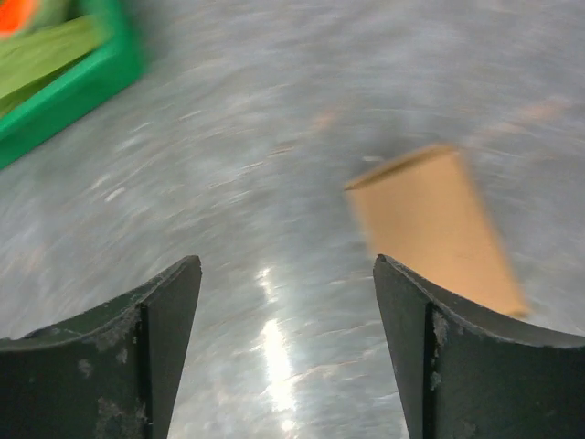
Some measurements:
* **the surface at x=521, y=119 z-depth:** 10.6 inches
* **camera depth of the surface at x=67, y=347:** 2.5 inches
* **less depth (the surface at x=48, y=102 vs the surface at x=18, y=305):** the surface at x=48, y=102
* **closer: the surface at x=478, y=403 or the surface at x=79, y=58:** the surface at x=478, y=403
* **the surface at x=21, y=18 z distance from camera:** 14.1 inches
